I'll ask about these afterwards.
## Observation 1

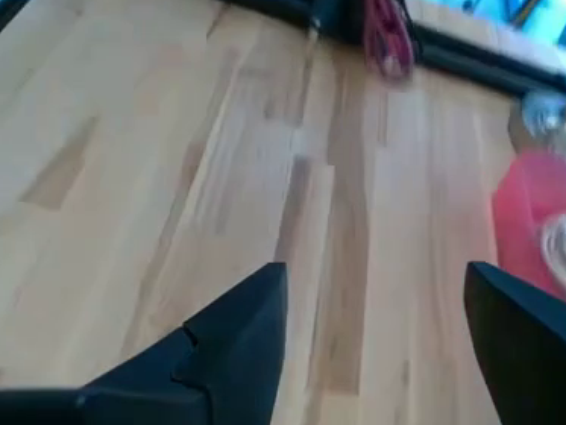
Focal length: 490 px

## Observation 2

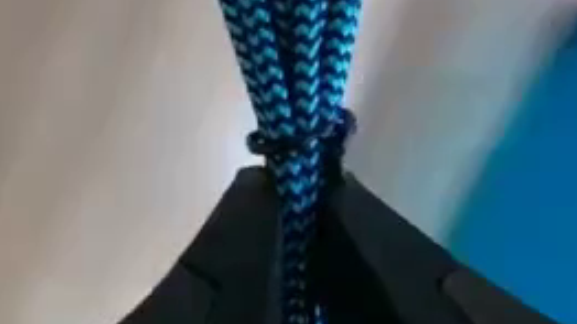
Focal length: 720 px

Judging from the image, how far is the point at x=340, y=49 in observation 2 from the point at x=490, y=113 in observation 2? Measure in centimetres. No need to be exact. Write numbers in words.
twenty-two centimetres

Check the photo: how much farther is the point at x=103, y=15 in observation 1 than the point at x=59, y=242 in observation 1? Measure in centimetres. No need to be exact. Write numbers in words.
sixteen centimetres

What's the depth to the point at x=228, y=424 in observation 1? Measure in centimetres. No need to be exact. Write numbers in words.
seven centimetres

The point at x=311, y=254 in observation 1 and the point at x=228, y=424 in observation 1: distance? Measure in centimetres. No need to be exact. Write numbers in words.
thirty-nine centimetres

